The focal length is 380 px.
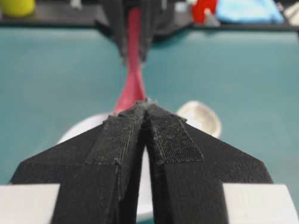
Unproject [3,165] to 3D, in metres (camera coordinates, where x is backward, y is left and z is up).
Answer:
(-0.442, 0.170, -0.062)

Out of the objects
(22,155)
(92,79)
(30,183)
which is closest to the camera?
(30,183)

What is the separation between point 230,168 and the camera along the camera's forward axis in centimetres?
6.8

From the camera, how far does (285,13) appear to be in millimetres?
841

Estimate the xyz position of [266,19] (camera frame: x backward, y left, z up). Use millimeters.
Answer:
(-773, -240, 189)

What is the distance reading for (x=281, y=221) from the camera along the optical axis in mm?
58

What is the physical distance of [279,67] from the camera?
0.645 m

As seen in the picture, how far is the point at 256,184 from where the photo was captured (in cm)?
6.4

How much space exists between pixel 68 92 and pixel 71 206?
1.686 feet

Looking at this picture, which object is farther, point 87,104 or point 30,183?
point 87,104

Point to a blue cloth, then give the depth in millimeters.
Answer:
(249,2), 828 millimeters

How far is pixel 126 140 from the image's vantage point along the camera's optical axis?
0.083 metres

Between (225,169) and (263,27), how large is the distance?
730 mm

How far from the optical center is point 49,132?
490 mm

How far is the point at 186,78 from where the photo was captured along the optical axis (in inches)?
23.86

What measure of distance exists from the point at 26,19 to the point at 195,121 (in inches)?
16.64

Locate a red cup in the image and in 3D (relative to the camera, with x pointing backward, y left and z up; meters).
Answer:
[208, 2], at (-0.758, -0.117, 0.219)

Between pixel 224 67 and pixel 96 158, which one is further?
pixel 224 67

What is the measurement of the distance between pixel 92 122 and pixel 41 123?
8.9 centimetres
